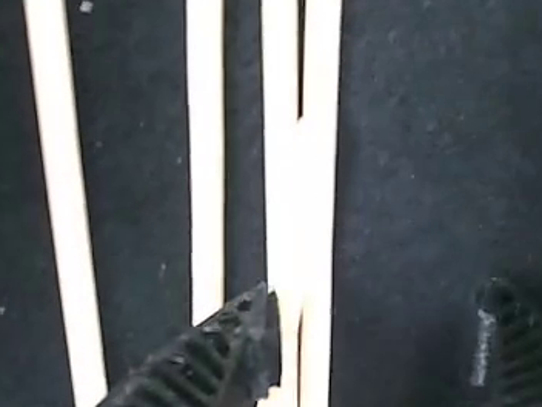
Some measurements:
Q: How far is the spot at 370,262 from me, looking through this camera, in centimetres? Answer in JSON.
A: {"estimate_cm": 13}
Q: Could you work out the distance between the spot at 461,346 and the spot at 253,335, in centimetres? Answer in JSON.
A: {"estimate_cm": 5}
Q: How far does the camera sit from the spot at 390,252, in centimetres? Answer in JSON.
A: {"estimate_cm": 13}
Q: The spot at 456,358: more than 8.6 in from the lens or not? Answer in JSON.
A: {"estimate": false}
